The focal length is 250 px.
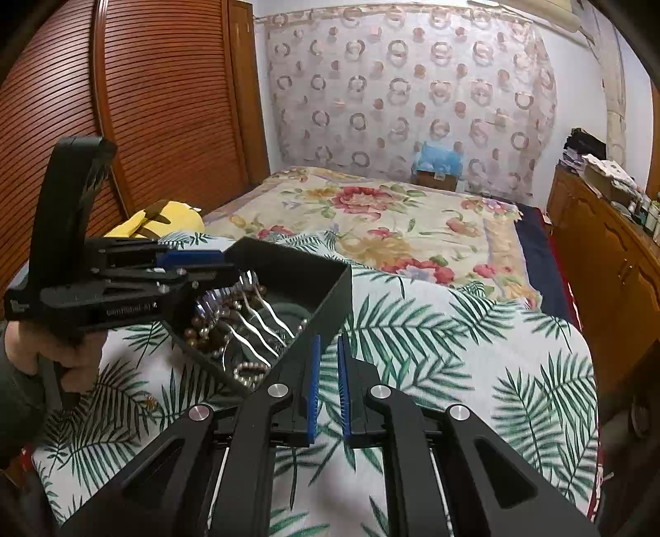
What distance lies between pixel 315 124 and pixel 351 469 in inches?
87.29

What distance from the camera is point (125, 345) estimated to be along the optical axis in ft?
0.72

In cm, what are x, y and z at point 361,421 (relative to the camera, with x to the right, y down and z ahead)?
(1.0, 4.4, 7.0)

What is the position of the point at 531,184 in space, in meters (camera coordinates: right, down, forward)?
(1.551, -0.718, 1.380)

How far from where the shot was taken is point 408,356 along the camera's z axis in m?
0.20

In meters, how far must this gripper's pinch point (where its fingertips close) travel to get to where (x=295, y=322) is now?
0.11

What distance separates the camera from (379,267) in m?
0.73

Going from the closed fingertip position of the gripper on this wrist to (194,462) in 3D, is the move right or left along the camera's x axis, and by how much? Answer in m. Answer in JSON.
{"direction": "left", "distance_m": 0.036}

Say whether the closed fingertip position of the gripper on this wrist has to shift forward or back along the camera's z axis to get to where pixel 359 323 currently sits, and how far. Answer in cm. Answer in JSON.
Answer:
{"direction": "forward", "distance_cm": 10.3}

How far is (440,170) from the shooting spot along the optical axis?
159.0 cm

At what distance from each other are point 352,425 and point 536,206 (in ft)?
7.39

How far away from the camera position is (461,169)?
155.0 centimetres

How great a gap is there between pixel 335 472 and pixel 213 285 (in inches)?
6.08

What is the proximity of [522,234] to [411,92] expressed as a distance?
131.5 cm

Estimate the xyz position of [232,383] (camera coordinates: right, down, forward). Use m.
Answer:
(-0.064, 0.069, 0.150)

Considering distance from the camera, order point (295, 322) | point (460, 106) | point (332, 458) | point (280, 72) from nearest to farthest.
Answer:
point (332, 458) < point (295, 322) < point (460, 106) < point (280, 72)

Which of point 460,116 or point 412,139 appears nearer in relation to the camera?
point 460,116

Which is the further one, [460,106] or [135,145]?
[460,106]

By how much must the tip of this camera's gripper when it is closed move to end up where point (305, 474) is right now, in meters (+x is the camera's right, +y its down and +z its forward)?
(-0.017, 0.096, 0.005)

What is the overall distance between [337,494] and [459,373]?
0.13 metres

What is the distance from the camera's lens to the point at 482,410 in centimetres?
15.2

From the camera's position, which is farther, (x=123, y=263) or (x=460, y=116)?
(x=460, y=116)

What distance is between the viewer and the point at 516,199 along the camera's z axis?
59.21 inches

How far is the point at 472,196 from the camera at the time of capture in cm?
109.3

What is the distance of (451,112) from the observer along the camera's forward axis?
1.39m

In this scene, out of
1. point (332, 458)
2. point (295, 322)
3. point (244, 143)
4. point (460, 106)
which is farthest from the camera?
point (460, 106)

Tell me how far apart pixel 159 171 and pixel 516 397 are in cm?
117.0
